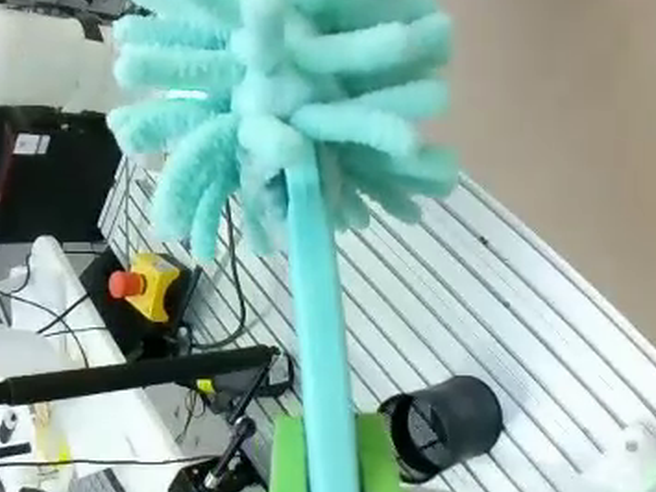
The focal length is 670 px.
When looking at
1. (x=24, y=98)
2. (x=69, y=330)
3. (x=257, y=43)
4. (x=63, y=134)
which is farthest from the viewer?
(x=63, y=134)

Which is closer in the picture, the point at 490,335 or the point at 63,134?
the point at 490,335

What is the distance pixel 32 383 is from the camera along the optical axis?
462 mm

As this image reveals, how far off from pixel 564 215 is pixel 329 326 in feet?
1.015

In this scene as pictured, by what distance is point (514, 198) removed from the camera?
16.80 inches

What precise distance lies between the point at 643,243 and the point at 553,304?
135 millimetres

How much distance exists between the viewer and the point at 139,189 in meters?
0.958

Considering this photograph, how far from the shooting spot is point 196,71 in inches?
5.63

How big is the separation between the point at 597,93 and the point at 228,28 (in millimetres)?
307

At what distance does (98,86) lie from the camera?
71.8 centimetres

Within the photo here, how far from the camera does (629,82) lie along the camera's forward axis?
0.368 m

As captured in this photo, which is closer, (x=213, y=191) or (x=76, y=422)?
(x=213, y=191)

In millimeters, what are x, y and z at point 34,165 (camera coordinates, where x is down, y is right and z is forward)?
(-250, -876, 1876)

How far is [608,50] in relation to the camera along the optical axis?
0.377 metres

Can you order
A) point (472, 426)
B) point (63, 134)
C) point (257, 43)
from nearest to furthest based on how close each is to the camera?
point (257, 43)
point (472, 426)
point (63, 134)

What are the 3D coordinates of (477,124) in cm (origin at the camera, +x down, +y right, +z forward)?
(-8.2, 10.2, 44.5)

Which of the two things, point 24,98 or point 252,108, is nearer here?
point 252,108

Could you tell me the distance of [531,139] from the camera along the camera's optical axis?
0.417 meters

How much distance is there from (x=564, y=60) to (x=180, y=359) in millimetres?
391

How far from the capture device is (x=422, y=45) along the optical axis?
0.141 m

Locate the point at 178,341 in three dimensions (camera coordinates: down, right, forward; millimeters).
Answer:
(131, -205, 903)

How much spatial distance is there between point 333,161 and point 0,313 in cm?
96.3

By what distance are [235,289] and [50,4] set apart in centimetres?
159.4
